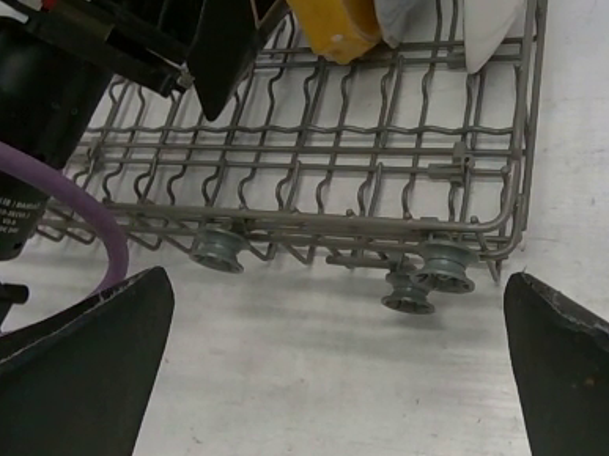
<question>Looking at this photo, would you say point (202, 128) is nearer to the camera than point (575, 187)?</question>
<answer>no</answer>
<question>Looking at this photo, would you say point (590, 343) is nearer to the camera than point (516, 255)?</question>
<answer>yes</answer>
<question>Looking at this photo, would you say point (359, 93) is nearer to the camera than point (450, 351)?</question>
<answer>no</answer>
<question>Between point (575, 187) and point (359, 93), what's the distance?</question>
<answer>6.4 inches</answer>
